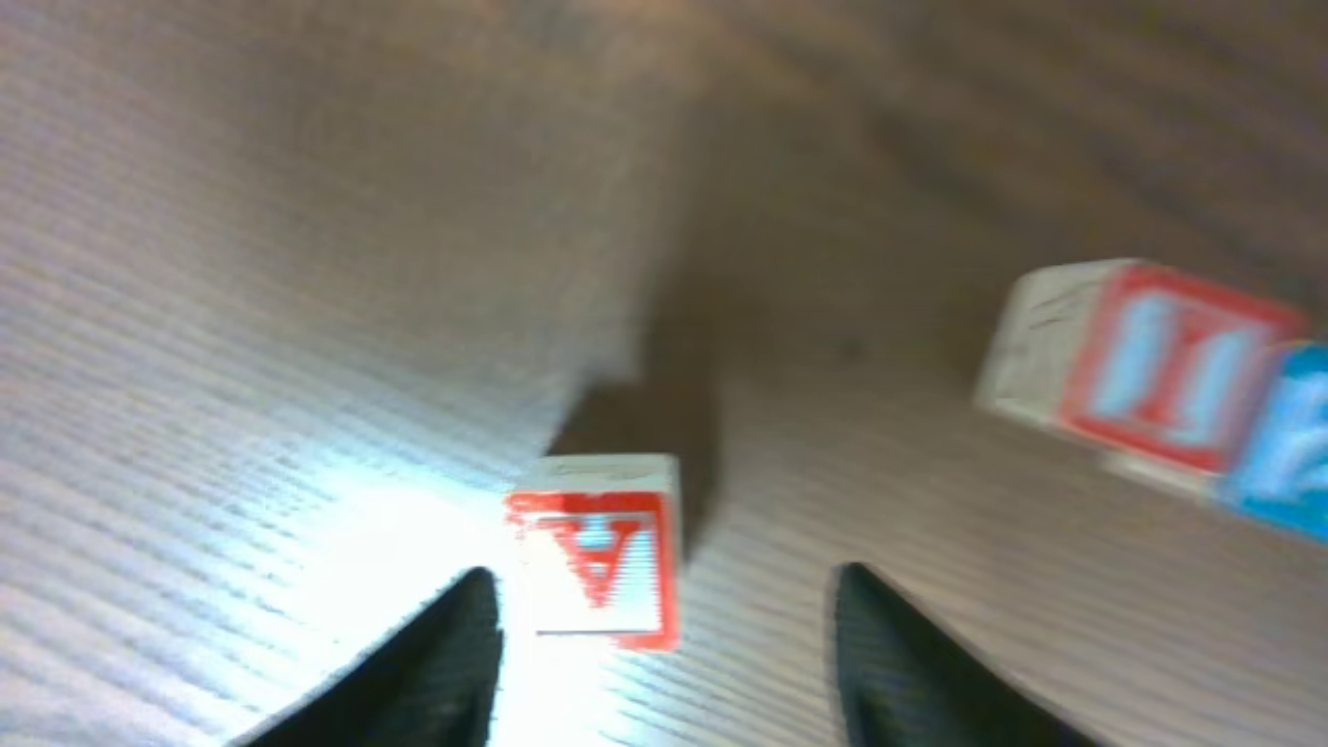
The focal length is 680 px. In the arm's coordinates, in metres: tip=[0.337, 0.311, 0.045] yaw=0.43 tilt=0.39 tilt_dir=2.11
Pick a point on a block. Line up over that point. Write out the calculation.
Block: at (592, 505)
Where the gripper would land: (663, 563)
Gap right in the picture: about -0.013 m
Gap up in the picture: about 0.010 m
Picture right, in the arm's axes = (cos(yaw), sin(yaw)) = (cos(0.43), sin(0.43)) = (0.909, 0.417)
Picture up, in the arm's axes = (-sin(yaw), cos(yaw)) = (-0.417, 0.909)
Move = gap right * picture right + gap up * picture up = -0.013 * (0.909, 0.417) + 0.010 * (-0.417, 0.909) = (-0.016, 0.004) m
New position = tip + move = (0.337, 0.311) + (-0.016, 0.004) = (0.321, 0.315) m
Distance to move = sqrt((-0.016)^2 + 0.004^2) = 0.016 m
Lined up to begin with (within 0.02 m)? 0.016 < 0.02, so yes
